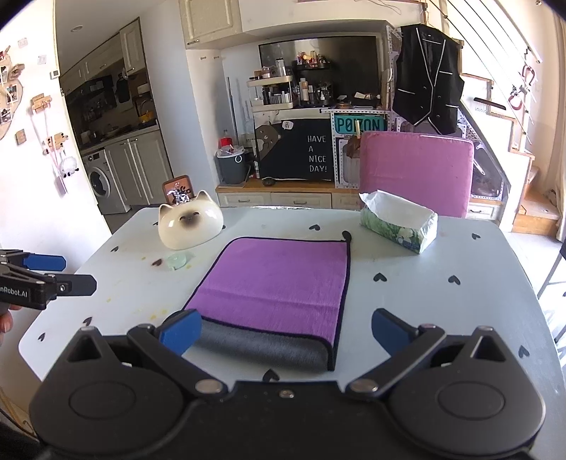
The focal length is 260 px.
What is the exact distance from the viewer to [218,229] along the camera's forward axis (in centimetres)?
67.1

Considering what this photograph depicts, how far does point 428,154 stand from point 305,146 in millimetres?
893

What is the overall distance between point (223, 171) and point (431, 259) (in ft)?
6.545

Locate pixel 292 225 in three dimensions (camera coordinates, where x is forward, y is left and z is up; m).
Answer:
(0.672, -0.009, 0.050)

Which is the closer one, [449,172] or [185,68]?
[449,172]

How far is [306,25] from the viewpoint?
131.8 cm

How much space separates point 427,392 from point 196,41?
7.052ft

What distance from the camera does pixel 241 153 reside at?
206.4cm

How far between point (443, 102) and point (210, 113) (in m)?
1.783

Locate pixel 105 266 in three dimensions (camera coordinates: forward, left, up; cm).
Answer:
(61.8, 52.3, -6.2)

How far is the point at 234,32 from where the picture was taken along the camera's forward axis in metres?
1.332

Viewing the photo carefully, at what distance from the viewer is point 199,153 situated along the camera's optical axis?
6.644ft

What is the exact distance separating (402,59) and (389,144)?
573 mm

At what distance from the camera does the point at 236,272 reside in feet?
1.791

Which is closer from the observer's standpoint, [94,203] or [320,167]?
[94,203]

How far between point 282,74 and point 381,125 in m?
0.791

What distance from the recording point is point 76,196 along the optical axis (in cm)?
96.8

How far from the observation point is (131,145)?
2.124m

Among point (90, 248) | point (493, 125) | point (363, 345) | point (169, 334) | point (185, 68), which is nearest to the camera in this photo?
point (169, 334)

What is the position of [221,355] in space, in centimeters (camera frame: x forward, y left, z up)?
(38.9, 10.8, -17.7)

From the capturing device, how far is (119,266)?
0.612 meters

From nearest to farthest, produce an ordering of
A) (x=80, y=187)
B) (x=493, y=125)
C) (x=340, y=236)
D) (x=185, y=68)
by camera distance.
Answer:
(x=340, y=236)
(x=80, y=187)
(x=493, y=125)
(x=185, y=68)
